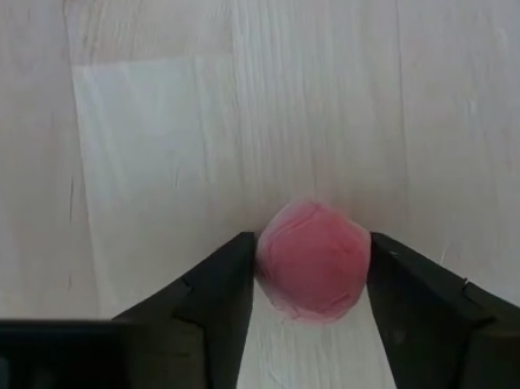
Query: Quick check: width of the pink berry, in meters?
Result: 0.028 meters
